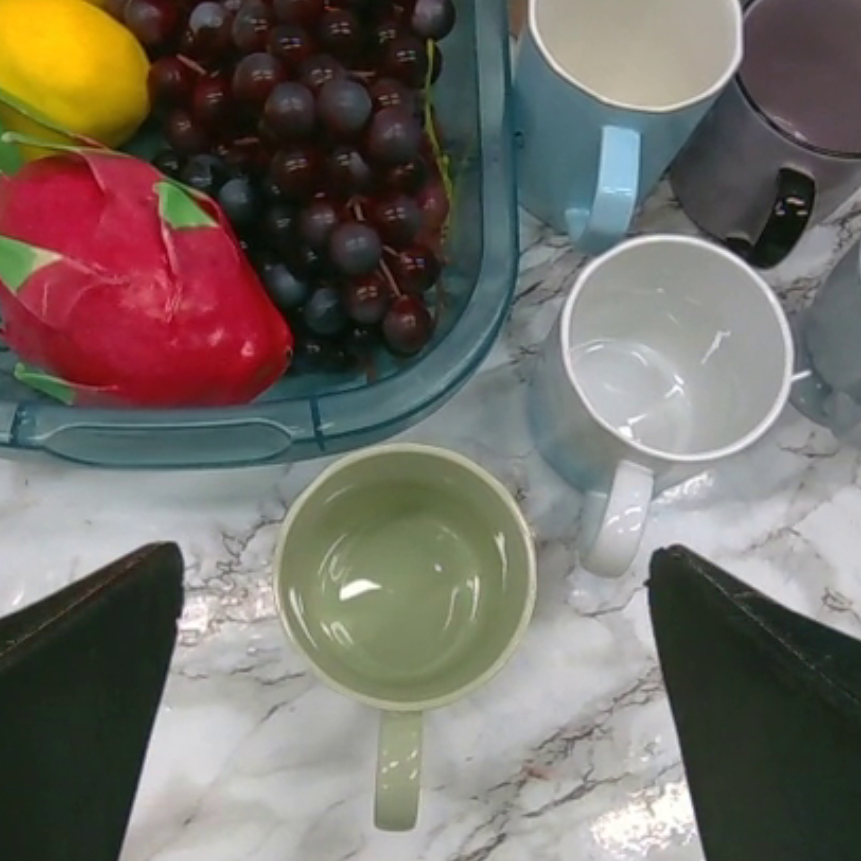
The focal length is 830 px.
Question: Which way should a wrist camera swing, right or left, to re-center its view from the green mug at [403, 558] to the pale blue mug at [628, 43]?
Answer: right

Question: If the pale blue mug at [628, 43] tows the dark purple-grey mug at [828, 96] behind it, which way is the pair heading in the image, left or right?
Answer: left

Question: Numbering the items starting from the image's right edge, which gets number 1, the dark purple-grey mug at [828, 96] or the green mug at [403, 558]?
Answer: the dark purple-grey mug

